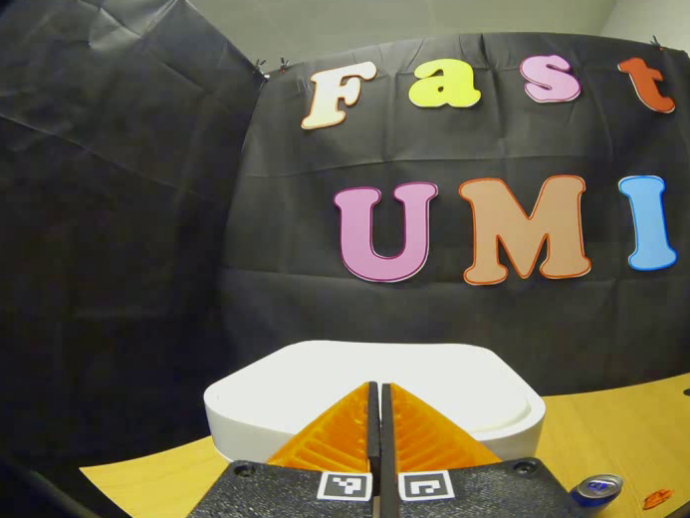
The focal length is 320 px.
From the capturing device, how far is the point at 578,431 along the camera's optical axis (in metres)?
0.38

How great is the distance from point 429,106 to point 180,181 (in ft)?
2.52

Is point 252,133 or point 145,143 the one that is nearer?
point 145,143

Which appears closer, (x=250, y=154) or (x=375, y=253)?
(x=375, y=253)

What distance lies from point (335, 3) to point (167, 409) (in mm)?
2364

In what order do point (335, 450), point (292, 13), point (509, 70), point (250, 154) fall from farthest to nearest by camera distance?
1. point (292, 13)
2. point (250, 154)
3. point (509, 70)
4. point (335, 450)

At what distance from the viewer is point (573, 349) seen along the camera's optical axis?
1.962 ft

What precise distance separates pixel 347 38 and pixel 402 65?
4.051ft

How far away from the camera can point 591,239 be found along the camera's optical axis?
1.945ft

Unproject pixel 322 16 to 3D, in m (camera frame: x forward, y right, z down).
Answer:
(1.422, -0.207, -1.715)

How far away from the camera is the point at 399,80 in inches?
33.21

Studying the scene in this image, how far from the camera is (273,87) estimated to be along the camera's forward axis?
1.04 m

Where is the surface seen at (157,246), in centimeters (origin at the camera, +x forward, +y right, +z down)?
(74.1, -50.5, -2.8)

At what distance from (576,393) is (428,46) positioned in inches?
50.85

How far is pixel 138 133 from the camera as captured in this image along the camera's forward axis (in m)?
0.61

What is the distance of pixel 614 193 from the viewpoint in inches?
22.11

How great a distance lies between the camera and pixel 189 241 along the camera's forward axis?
0.86 meters

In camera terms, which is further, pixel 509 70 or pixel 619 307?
pixel 509 70

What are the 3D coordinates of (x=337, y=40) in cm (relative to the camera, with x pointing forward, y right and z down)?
(164.7, -10.6, -165.9)

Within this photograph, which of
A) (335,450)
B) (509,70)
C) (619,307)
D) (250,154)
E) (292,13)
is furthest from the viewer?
(292,13)

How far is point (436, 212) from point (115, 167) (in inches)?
32.08

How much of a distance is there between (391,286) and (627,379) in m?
0.72

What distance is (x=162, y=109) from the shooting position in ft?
2.15
